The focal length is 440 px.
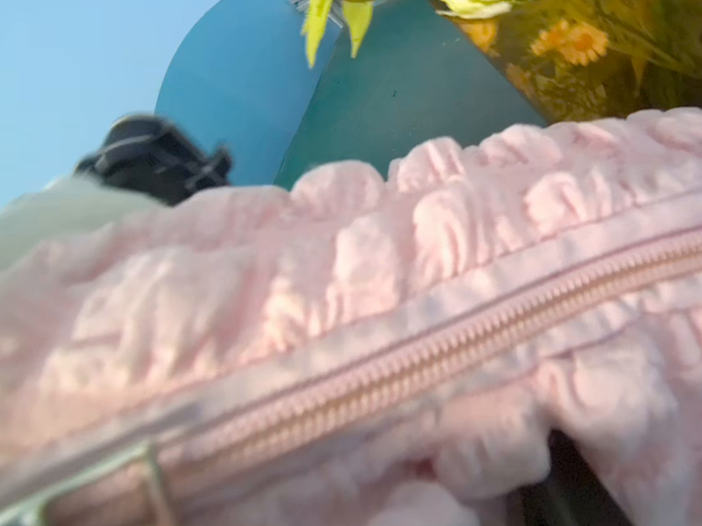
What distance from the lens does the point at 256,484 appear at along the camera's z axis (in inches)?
2.74

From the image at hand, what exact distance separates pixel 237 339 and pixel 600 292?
0.06 meters

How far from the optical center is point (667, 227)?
0.07 m

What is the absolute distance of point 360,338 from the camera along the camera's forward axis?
0.07m

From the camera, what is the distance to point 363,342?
0.07m

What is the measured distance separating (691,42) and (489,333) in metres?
0.25

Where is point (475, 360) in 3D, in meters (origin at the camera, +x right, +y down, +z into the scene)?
(0.020, 0.014, 0.070)

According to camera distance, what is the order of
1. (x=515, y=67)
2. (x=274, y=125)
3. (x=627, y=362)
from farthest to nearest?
(x=274, y=125) → (x=515, y=67) → (x=627, y=362)

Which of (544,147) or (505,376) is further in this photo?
(544,147)

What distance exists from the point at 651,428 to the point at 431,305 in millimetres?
38

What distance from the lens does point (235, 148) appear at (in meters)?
0.72

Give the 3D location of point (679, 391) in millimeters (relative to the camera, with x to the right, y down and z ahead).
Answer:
(57, 21, 72)

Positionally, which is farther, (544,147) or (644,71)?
(644,71)

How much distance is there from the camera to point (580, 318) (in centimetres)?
7.2

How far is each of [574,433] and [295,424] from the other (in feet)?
0.14

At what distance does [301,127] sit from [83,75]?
0.30 meters

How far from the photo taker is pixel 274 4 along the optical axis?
28.23 inches

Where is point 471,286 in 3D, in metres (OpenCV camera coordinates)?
(0.021, 0.004, 0.073)

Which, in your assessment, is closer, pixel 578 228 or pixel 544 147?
pixel 578 228

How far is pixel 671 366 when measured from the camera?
0.234ft

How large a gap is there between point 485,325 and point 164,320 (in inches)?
1.97

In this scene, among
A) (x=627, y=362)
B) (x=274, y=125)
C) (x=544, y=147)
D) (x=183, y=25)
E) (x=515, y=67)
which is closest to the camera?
(x=627, y=362)

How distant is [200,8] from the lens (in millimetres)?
663
